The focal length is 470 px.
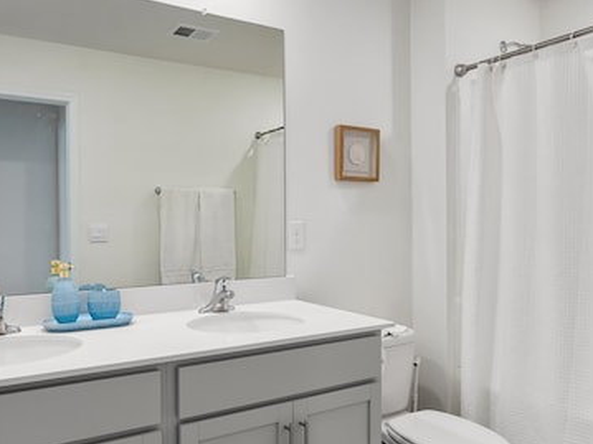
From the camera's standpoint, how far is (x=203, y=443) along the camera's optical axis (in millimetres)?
1250

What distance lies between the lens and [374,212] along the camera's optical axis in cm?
240

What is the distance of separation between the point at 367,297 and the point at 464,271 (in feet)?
1.52

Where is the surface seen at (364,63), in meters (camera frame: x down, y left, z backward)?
(-0.77, -0.31, -2.38)

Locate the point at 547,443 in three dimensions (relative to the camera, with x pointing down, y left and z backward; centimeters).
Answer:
(93, -103, -211)

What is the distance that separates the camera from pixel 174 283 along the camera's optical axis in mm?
1792

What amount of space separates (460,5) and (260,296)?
1735 mm

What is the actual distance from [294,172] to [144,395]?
122 centimetres

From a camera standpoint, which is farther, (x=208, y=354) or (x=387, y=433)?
(x=387, y=433)

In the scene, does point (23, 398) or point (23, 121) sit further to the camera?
point (23, 121)

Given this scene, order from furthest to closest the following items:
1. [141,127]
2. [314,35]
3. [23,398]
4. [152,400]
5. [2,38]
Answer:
[314,35] > [141,127] > [2,38] > [152,400] > [23,398]

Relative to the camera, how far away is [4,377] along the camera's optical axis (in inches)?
37.4

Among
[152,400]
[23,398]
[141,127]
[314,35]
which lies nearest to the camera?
[23,398]

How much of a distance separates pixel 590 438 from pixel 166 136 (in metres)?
2.03

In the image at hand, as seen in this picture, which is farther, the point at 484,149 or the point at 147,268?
the point at 484,149

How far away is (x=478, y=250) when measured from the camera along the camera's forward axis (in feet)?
7.65

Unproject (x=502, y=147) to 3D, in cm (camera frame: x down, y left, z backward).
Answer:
(-33, -91, -230)

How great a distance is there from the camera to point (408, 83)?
2.57 meters

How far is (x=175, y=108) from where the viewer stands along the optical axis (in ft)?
5.98

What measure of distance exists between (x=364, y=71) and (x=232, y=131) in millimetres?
804

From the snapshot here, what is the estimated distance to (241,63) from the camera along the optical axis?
6.51ft

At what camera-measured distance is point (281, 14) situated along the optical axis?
6.90 feet

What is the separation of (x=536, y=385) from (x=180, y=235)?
1.63 m
